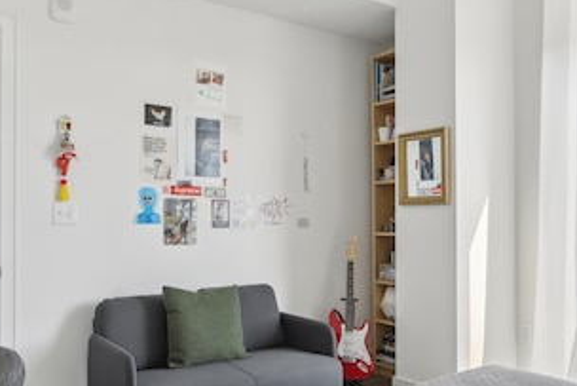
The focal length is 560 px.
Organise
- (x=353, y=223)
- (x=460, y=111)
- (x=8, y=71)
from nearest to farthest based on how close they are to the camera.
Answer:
(x=8, y=71)
(x=460, y=111)
(x=353, y=223)

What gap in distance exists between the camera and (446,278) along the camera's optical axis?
336 cm

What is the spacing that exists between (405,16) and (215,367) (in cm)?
248

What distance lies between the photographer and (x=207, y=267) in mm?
3503

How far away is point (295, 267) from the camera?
3920mm

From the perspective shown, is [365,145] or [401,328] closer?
[401,328]

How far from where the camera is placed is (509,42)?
3.71m

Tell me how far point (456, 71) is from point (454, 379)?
1.89m

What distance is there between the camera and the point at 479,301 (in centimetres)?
341

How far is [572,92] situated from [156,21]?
97.7 inches

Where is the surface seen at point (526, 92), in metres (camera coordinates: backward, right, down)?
(-3.65, 1.52, -0.64)

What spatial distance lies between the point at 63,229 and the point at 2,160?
463 millimetres

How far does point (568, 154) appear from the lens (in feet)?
10.9

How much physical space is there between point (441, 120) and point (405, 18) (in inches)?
29.4

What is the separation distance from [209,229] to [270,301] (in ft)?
1.96

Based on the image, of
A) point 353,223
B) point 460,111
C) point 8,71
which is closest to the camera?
point 8,71

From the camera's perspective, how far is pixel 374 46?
4447 mm

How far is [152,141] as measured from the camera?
3.30 metres

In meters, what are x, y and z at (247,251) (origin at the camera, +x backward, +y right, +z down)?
(-3.68, -0.27, 0.39)

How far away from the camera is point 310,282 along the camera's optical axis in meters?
3.99

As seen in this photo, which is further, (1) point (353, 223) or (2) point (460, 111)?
(1) point (353, 223)

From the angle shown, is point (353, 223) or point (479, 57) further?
point (353, 223)

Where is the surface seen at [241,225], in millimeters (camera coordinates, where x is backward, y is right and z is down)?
(-3663, -310, 216)
